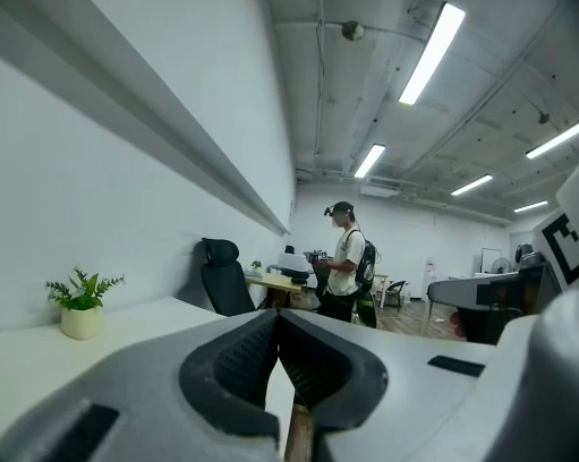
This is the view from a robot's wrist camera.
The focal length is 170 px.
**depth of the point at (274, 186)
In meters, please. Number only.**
2.04

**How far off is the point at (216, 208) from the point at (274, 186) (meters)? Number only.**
1.10

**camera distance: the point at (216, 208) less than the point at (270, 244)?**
Yep

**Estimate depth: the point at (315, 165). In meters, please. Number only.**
4.17

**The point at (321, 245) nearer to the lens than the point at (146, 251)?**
Nope

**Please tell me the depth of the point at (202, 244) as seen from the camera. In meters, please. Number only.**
0.94

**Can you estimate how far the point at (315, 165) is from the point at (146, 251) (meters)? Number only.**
4.21

